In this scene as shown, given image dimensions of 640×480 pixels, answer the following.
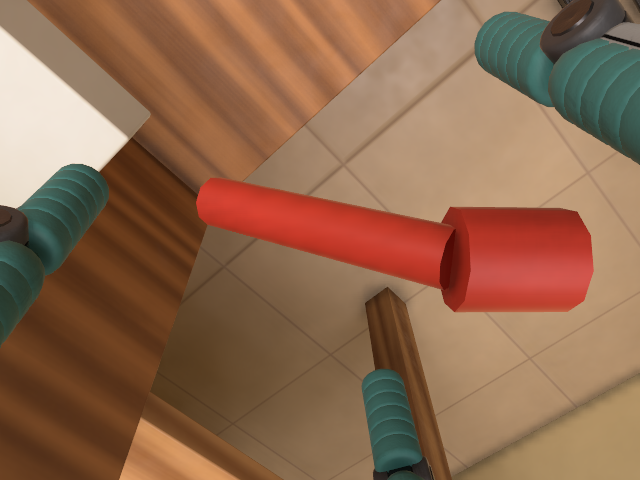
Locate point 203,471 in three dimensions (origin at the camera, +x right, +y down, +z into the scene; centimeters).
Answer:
(-9.9, 19.7, 45.3)

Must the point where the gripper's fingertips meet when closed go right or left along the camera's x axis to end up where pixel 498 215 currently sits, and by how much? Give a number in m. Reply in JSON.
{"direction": "right", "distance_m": 0.041}

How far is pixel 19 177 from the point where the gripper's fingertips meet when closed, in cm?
18.6

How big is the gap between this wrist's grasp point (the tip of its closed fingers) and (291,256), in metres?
1.028

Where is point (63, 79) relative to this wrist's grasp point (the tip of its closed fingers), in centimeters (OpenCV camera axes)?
(-12.0, -7.0, 8.1)

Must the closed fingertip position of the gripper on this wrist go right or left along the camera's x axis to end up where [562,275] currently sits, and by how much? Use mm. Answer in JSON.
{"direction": "right", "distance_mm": 54}

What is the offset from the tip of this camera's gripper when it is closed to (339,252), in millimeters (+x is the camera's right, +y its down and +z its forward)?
(4, 8, -26)

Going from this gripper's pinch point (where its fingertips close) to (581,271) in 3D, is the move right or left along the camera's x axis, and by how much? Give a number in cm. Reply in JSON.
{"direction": "right", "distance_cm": 5.8}

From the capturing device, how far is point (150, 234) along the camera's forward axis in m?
0.478

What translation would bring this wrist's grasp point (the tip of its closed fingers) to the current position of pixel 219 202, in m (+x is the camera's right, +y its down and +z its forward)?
(-0.031, -0.006, -0.005)

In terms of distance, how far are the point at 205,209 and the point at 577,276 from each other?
0.347 feet

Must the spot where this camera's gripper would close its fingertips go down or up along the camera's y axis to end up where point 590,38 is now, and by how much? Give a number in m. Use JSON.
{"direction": "up", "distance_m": 0.032}

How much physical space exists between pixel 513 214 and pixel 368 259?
3.6 cm

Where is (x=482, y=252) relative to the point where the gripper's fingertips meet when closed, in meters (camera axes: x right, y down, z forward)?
(0.035, 0.008, -0.048)

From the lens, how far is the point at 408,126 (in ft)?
3.439

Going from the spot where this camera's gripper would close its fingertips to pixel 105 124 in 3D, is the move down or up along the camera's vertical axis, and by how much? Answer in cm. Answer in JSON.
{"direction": "up", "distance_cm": 5.1}

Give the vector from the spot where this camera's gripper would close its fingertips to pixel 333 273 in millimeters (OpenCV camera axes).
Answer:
(30, 82, 1050)

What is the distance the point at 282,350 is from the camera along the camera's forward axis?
132.8 centimetres

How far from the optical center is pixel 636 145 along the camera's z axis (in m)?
0.077
